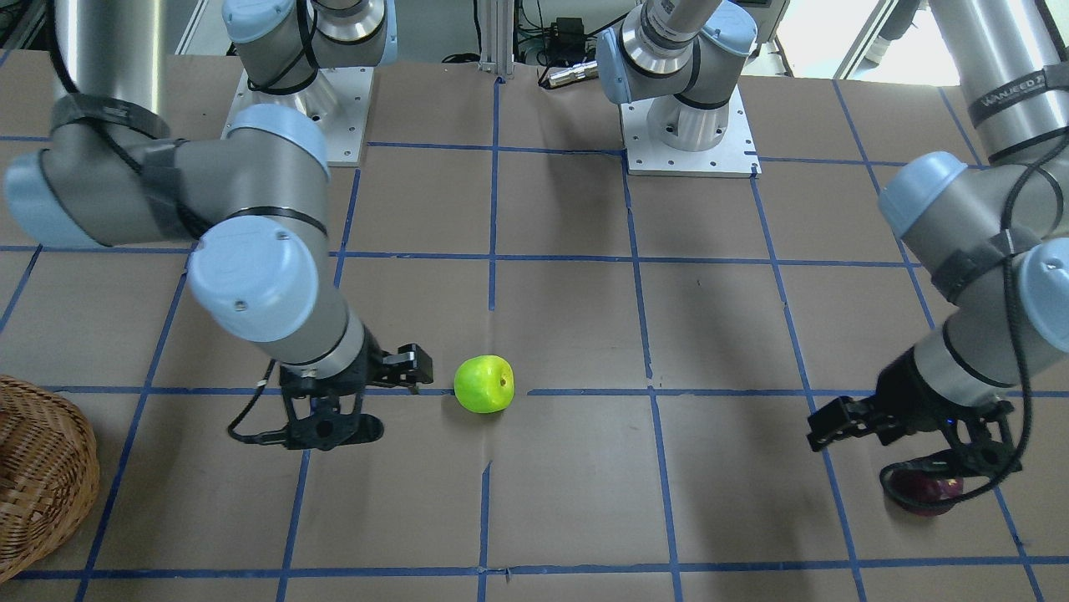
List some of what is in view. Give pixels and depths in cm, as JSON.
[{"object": "aluminium frame post", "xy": [497, 56], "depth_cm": 116.0}]
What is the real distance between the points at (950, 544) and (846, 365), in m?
0.268
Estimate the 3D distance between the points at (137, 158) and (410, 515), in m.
0.525
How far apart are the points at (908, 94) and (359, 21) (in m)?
1.102
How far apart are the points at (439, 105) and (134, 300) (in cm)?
62.8
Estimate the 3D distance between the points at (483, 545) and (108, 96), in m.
0.614
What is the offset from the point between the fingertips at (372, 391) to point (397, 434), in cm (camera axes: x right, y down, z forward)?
-0.3, 8.0, 13.6
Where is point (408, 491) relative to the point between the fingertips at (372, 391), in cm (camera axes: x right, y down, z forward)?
2.0, 14.7, 9.9
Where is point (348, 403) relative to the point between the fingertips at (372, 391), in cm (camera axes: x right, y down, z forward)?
-7.9, 4.0, 15.8
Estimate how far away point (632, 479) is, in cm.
80.0
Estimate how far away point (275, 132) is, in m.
0.452
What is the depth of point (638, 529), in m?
0.769
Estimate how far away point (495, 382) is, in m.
0.788
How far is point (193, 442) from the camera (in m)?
0.799
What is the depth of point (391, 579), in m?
0.724
